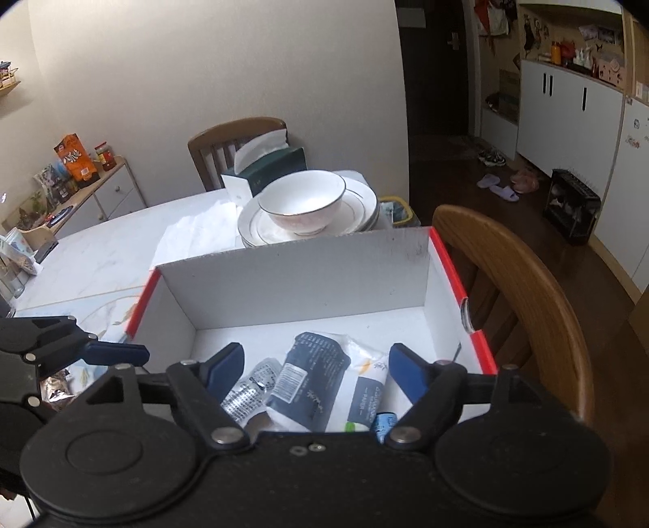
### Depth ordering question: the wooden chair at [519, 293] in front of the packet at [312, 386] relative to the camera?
nope

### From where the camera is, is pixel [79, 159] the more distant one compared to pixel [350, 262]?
yep

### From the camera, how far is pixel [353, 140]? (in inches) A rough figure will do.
48

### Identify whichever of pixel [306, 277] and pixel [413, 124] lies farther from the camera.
pixel [413, 124]

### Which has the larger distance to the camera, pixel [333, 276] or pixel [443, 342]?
pixel [333, 276]

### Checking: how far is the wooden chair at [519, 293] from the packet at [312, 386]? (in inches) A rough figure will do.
12

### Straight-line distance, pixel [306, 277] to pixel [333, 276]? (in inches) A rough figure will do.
1

